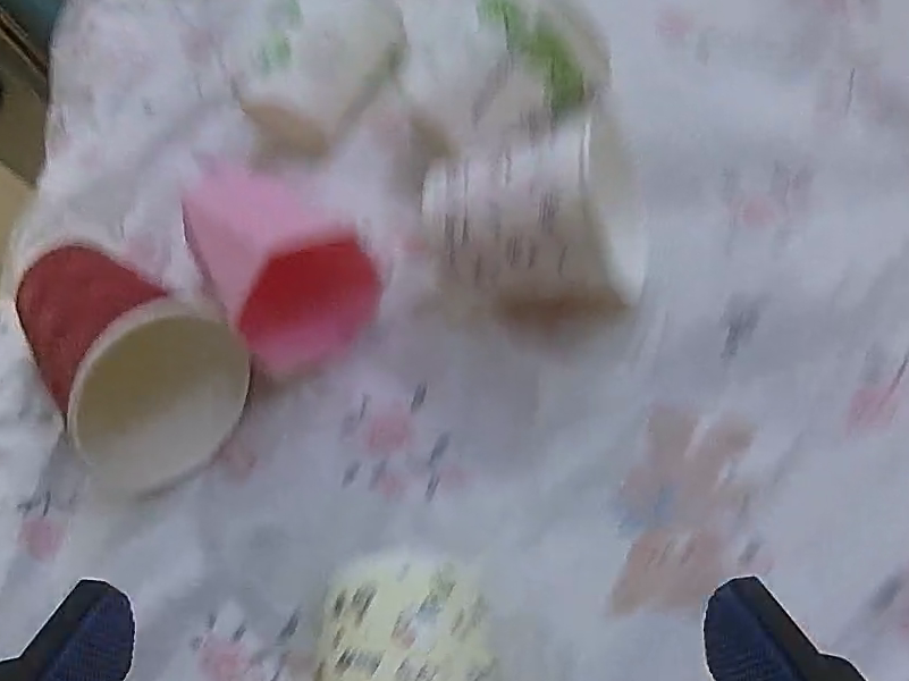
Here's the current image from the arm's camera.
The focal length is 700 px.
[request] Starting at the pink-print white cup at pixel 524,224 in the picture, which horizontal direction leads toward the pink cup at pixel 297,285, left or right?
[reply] Left.
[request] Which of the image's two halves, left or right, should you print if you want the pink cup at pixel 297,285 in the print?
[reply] Left.
